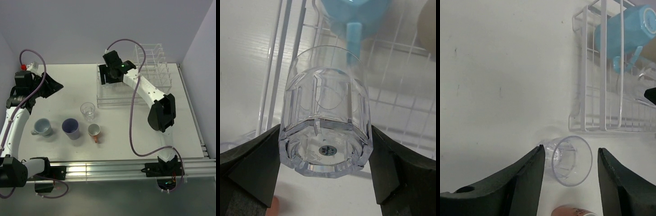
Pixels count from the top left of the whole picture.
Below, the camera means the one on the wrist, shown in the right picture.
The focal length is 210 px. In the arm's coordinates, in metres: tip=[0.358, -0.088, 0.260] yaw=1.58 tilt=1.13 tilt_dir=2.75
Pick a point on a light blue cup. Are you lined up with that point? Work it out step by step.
Light blue cup: pixel (634, 27)
Going straight down, the gripper lands at: (479, 148)
Gap right in the image ~ 0.210 m
Gap up in the image ~ 0.220 m
Image right, in the arm's axes = (cos(yaw), sin(yaw)) = (cos(1.58), sin(1.58)) = (-0.009, 1.000)
Image up, in the arm's axes = (-sin(yaw), cos(yaw)) = (-1.000, -0.009)
Move = gap right * image right + gap up * image up = 0.210 * (-0.009, 1.000) + 0.220 * (-1.000, -0.009) = (-0.222, 0.208) m
Target = tip + move = (0.358, -0.088) + (-0.222, 0.208) = (0.136, 0.120) m
Distance to move = sqrt((-0.222)**2 + 0.208**2) = 0.304 m
Lined up (within 0.02 m)? 0.304 >= 0.02, so no
